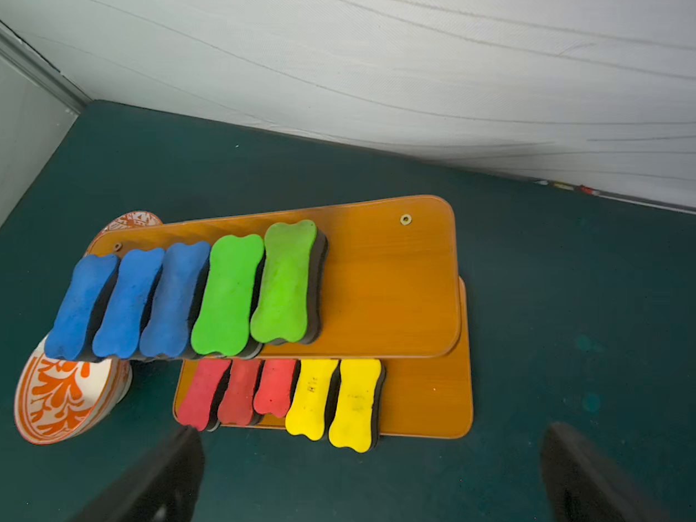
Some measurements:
Q1. Compare the green mat at (624, 319) with the shelf at (388, 284): which one is closer to the camera?
A1. The shelf

Q2. Quick check: how far is the green mat at (624, 319) from the orange-patterned bowl at (61, 404)?
A2. 54.1 cm

Q3. I'd like the distance from the camera to the orange-patterned bowl at (61, 404).
A3. 39.2 cm

Q4. Say which is more distant from the camera: the spot at (97, 96) or the spot at (619, 141).
A4. The spot at (97, 96)

